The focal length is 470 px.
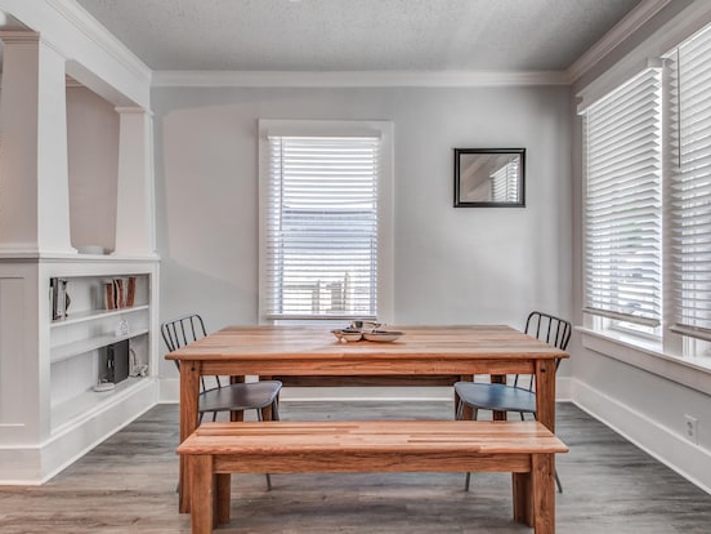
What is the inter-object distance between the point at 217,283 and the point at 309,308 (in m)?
0.83

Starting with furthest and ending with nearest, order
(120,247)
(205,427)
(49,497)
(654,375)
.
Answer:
(120,247), (654,375), (49,497), (205,427)

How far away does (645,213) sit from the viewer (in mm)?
2924

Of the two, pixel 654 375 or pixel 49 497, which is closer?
pixel 49 497

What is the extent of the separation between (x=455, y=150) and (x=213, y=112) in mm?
2102

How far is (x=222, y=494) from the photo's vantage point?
2.14 meters

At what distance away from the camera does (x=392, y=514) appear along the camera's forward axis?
7.26 feet

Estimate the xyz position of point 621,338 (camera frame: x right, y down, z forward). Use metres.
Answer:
(1.89, 0.51, 3.29)

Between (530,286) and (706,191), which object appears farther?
(530,286)

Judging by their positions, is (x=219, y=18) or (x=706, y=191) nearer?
(x=706, y=191)

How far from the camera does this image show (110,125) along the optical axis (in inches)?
159

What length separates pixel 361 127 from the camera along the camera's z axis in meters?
3.99

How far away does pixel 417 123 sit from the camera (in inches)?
158

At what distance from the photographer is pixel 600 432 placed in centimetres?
319

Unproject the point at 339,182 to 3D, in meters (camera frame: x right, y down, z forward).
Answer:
(-0.14, -0.73, 4.03)

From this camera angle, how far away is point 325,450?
182 cm

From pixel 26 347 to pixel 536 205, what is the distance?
3.77 meters

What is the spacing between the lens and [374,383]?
113 inches

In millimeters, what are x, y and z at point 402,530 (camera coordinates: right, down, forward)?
(209, 1169, 2074)

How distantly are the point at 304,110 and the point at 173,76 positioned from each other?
1145mm

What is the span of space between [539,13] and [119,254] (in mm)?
3441

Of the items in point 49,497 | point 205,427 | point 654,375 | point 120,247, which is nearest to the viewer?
point 205,427

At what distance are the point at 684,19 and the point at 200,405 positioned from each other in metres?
3.32
